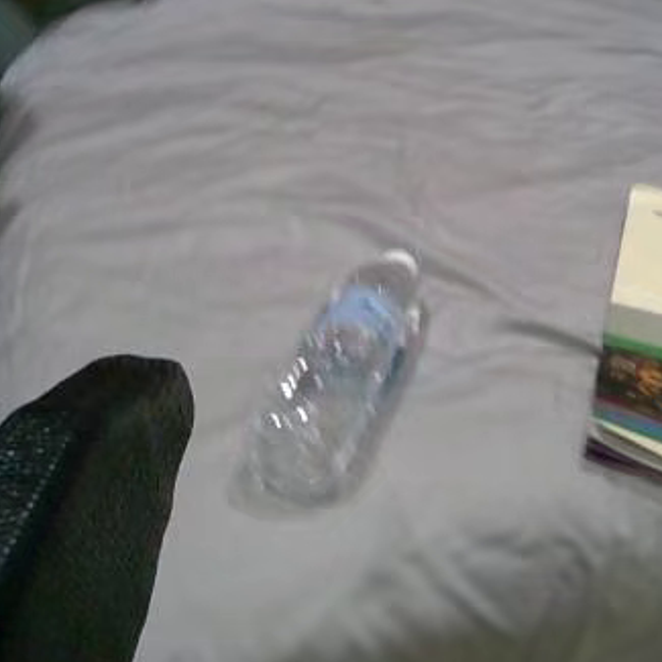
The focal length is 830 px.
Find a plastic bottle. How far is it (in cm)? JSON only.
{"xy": [328, 379], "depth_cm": 49.0}
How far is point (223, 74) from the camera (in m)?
0.93
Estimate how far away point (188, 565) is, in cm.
41.9
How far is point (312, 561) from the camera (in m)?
0.42
